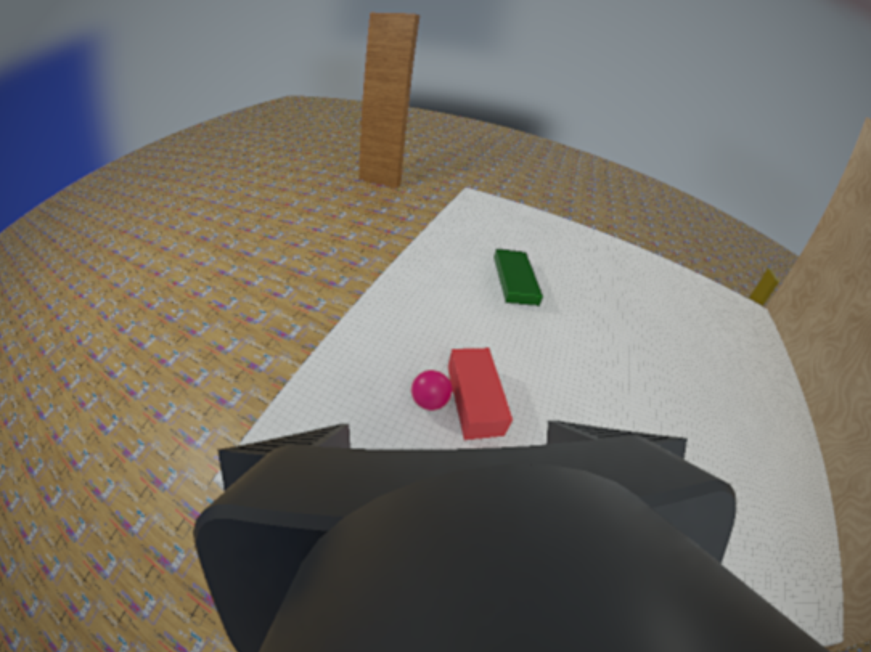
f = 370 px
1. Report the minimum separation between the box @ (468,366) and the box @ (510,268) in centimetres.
12.8 cm
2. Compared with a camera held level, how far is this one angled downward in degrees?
43°
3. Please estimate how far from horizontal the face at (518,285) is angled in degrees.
1°
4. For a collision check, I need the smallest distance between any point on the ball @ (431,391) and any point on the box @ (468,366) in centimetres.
0.6 cm
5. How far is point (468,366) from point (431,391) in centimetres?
5.5 cm
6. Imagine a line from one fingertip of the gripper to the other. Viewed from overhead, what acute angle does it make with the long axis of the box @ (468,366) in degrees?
83°
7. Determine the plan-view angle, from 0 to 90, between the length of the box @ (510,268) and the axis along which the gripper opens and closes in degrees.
90°
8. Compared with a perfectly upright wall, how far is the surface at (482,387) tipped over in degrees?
90°
